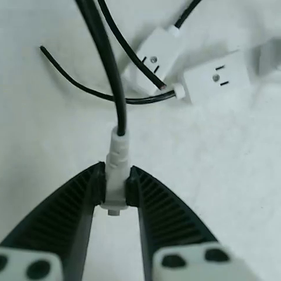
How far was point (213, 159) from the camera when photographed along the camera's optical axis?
0.23m

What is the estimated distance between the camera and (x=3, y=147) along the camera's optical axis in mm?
228

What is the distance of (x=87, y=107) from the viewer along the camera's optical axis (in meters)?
0.23

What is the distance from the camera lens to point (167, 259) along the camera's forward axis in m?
0.08

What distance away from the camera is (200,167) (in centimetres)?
23.1

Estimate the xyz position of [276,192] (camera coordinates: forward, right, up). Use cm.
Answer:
(23.2, 11.3, -4.4)

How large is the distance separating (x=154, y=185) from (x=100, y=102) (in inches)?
5.02

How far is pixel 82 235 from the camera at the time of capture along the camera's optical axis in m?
0.10

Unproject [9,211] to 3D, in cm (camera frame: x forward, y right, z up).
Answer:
(22.9, -11.6, -6.3)

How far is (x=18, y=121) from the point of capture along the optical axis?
22.8 centimetres

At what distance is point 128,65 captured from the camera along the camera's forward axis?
21.2 cm

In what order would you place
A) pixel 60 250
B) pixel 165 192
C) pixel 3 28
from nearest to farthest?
pixel 60 250
pixel 165 192
pixel 3 28

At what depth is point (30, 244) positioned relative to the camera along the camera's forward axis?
0.08m

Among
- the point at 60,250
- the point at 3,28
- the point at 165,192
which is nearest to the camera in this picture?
the point at 60,250

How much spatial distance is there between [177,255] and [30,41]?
8.66 inches

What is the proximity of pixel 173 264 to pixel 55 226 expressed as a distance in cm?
4.1

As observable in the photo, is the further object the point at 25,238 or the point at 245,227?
the point at 245,227

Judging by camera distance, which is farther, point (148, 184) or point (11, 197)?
point (11, 197)

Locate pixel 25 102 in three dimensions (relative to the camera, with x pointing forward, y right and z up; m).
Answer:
(0.228, -0.101, 0.034)

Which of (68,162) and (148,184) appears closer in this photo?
(148,184)

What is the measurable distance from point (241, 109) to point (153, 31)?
9.7 centimetres

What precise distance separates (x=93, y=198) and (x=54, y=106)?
136 millimetres

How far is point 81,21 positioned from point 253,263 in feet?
0.83
